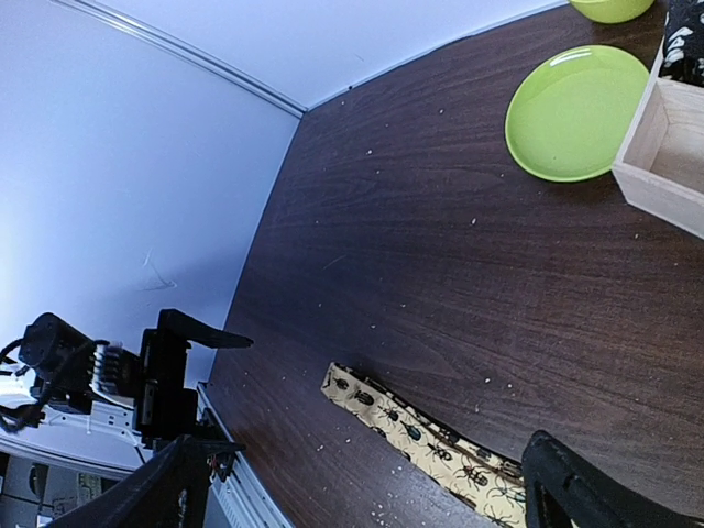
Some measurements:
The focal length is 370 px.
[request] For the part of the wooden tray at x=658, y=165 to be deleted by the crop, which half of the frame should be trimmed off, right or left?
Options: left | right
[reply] right
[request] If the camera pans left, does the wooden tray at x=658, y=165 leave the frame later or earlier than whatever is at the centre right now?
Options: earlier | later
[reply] earlier
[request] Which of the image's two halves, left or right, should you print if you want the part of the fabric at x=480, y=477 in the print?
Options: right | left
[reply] right
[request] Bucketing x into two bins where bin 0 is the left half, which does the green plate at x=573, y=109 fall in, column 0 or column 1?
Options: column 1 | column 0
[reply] column 1
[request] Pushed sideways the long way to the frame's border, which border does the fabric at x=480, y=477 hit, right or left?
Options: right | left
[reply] left
